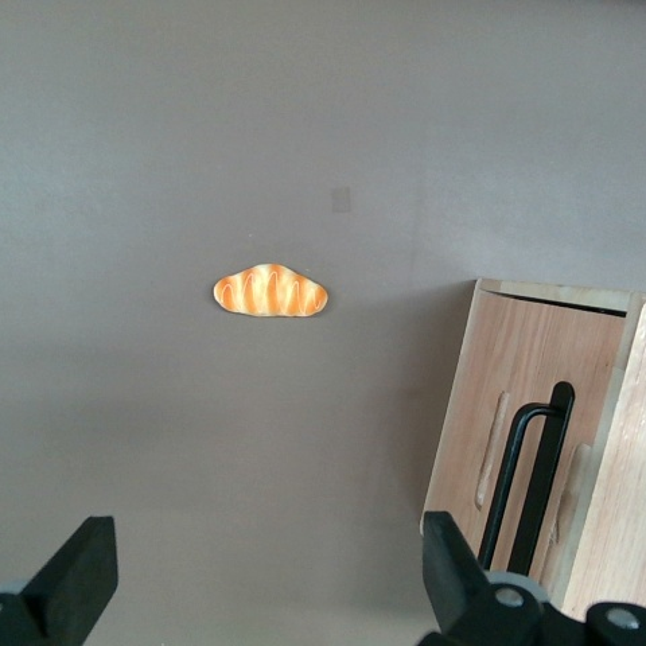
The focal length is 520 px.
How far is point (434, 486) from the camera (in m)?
0.663
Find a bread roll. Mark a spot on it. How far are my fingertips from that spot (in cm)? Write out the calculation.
Where the fingertips would meet: pixel (266, 498), depth ≈ 16.3 cm
Bread roll: pixel (272, 292), depth ≈ 61.1 cm
Ahead = object depth - fingertip depth = 61.1 - 16.3 = 44.8 cm
Right of the fingertips ≈ -2.6 cm
Down from the fingertips ≈ -9.7 cm
Distance = √(ahead² + right² + down²) = √(44.8² + (-2.6)² + (-9.7)²) = 45.9 cm
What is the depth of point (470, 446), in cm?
56.8
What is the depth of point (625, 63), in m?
0.614
